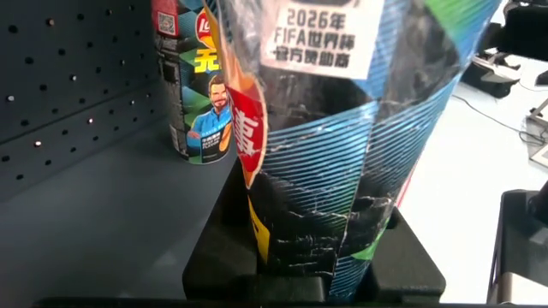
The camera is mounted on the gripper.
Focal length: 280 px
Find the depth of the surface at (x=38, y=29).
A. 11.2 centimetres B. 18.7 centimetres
B
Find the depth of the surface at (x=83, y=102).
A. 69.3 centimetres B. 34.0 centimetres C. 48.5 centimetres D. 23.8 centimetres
D
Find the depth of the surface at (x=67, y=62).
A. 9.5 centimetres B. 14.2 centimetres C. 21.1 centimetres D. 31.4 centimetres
C
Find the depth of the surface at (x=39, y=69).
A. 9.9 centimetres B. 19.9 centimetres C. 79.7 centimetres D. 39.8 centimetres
B
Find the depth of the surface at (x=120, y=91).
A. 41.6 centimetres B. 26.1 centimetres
B
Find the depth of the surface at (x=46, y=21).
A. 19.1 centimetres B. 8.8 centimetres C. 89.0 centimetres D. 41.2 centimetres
A
